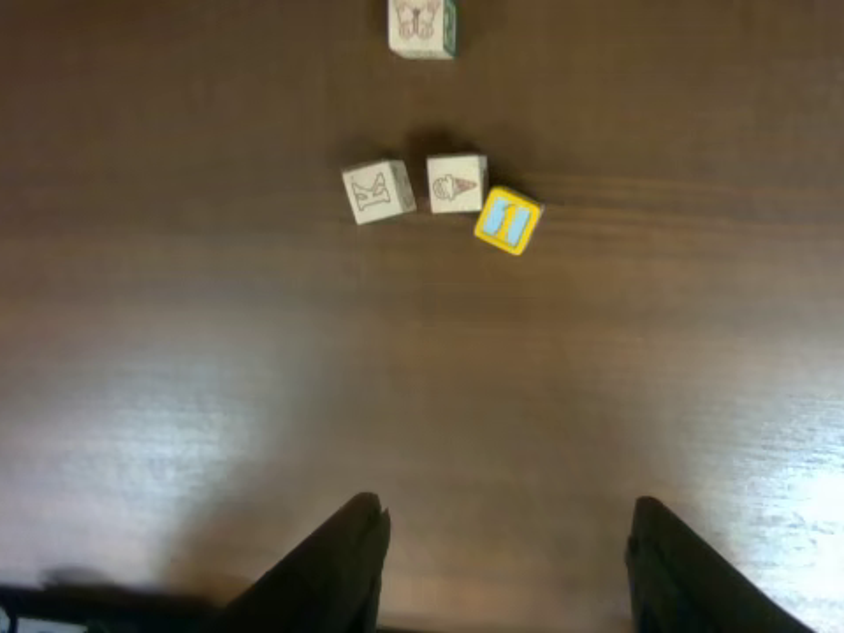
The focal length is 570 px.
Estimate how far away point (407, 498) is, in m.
0.416
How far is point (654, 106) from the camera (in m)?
0.328
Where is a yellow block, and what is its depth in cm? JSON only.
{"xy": [510, 217], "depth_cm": 32.6}
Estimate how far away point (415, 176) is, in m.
0.358
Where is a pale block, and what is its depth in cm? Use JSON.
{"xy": [377, 183], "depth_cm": 33.0}
